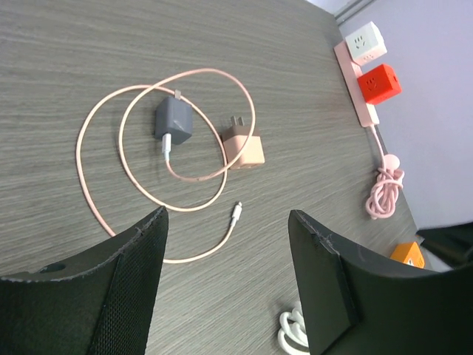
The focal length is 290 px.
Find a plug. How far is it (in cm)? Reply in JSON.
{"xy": [365, 44], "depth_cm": 60.9}
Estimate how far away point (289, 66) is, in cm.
50.0
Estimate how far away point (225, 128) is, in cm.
34.7
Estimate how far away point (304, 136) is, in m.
0.462
